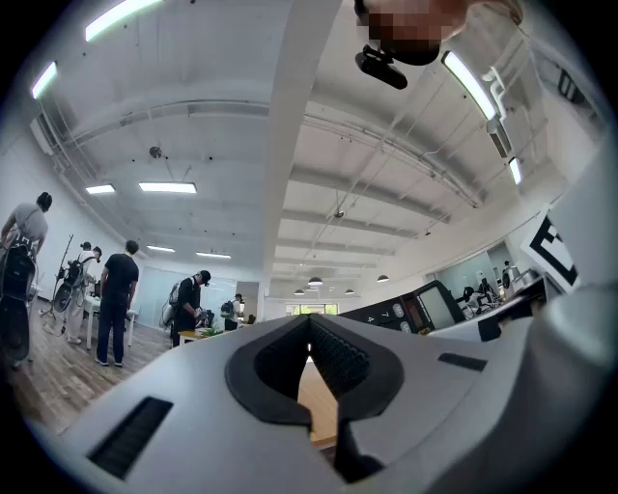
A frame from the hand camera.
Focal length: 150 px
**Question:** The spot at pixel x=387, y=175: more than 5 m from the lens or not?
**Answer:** No.

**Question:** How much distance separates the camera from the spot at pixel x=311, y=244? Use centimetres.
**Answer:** 578 cm from the camera.

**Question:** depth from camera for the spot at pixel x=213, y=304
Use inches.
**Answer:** Looks like 205 in.

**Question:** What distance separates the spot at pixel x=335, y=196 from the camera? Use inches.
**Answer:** It's 145 in away.

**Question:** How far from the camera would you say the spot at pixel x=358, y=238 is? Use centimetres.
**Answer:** That's 562 cm.

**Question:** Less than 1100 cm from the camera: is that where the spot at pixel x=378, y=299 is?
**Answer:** Yes.

